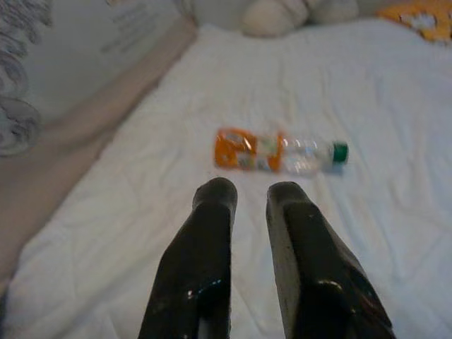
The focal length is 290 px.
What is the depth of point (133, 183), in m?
0.425
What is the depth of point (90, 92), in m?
0.529
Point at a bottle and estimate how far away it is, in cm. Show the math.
Pixel: (281, 152)
Endpoints: (216, 147), (346, 159)
Span in the image = √((346 - 216)² + (159 - 147)²) = 131 px
Physical span ≈ 18.2 cm
Distance = focal length · physical span / span in the image = 290 · 18.2 / 131 = 40.3 cm
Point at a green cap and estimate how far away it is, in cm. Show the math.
Pixel: (341, 147)
Endpoints: (340, 163), (341, 143)
Span in the image = √((341 - 340)² + (163 - 143)²) = 20 px
Physical span ≈ 2.8 cm
Distance = focal length · physical span / span in the image = 290 · 2.8 / 20 = 40.6 cm
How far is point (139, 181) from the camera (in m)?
0.427
